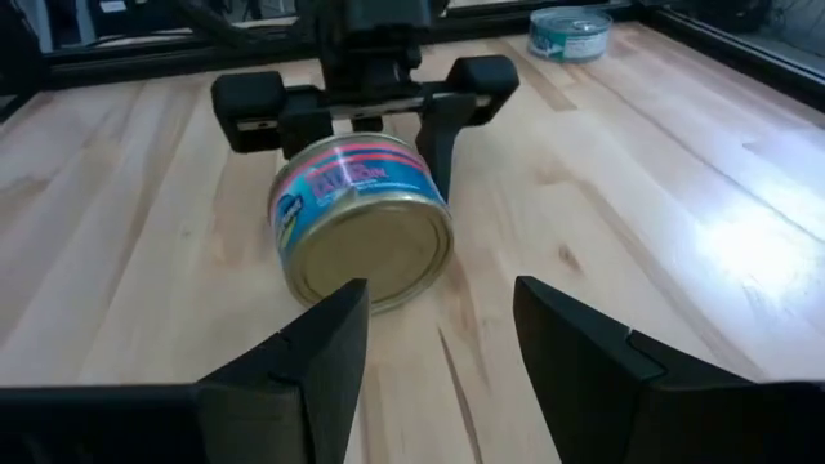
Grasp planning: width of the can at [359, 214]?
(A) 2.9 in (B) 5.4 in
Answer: (A)
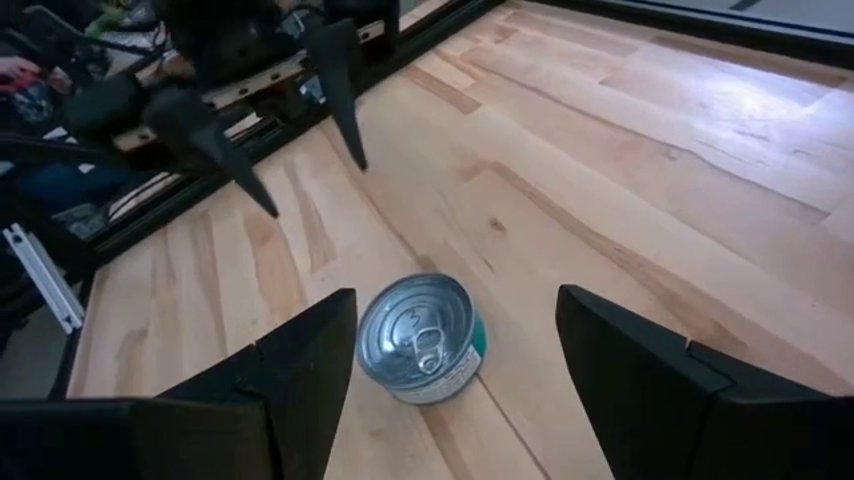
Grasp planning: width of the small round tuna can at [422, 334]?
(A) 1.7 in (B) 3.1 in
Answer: (B)
